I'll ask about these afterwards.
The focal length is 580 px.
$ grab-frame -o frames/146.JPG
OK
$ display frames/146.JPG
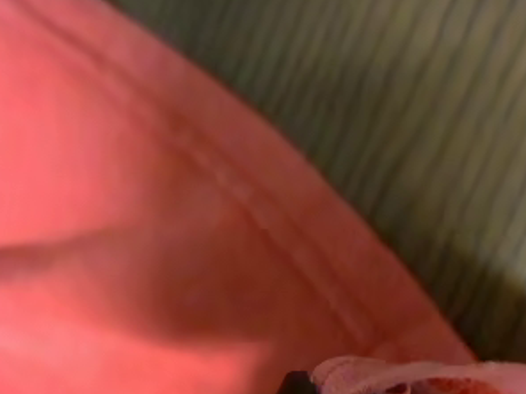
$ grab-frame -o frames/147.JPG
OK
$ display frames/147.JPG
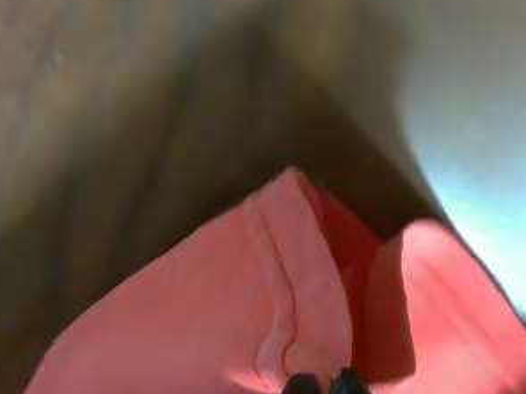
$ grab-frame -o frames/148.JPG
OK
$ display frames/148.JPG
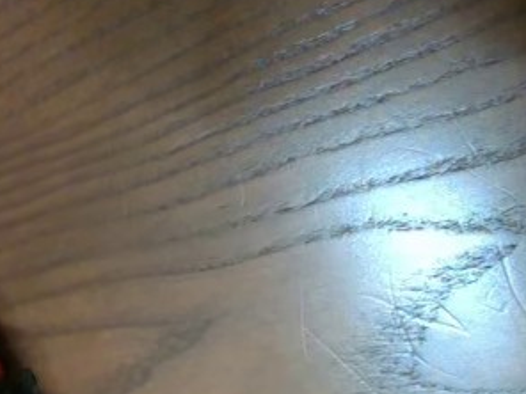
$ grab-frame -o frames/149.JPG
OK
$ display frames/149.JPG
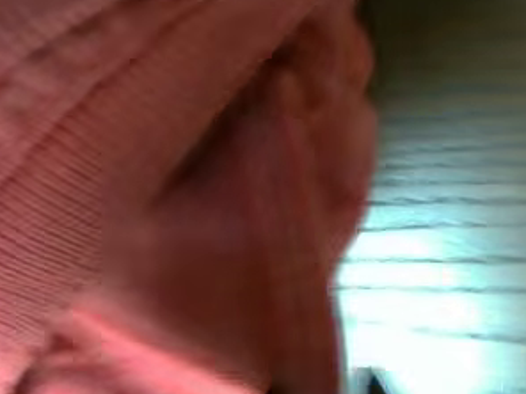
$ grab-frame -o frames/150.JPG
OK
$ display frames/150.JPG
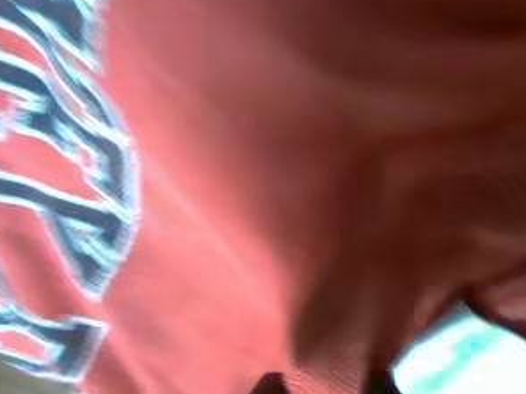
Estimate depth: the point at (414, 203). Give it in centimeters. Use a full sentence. The z-distance from the camera to the point at (414, 203) is 11.6 cm.
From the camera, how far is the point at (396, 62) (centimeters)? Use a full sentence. From the look of it, the point at (396, 62) is 11.3 cm from the camera.
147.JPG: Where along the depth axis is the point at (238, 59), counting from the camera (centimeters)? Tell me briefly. The point at (238, 59) is at a depth of 16.7 cm.
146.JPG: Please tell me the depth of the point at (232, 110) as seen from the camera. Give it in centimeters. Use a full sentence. Seen from the camera, the point at (232, 110) lies at a depth of 13.3 cm.
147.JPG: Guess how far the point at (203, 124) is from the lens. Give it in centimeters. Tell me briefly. The depth of the point at (203, 124) is 18.0 cm.
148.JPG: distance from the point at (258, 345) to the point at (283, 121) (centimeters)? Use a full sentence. The distance from the point at (258, 345) to the point at (283, 121) is 6.7 cm.
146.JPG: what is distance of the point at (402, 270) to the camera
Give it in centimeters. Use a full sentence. The photo places the point at (402, 270) at a depth of 12.1 cm.
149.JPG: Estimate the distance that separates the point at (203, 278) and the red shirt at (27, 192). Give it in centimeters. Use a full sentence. The point at (203, 278) and the red shirt at (27, 192) are 2.7 cm apart.
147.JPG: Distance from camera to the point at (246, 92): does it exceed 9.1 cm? Yep
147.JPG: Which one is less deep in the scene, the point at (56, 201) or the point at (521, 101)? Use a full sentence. Between the point at (56, 201) and the point at (521, 101), the one more in the foreground is the point at (521, 101).
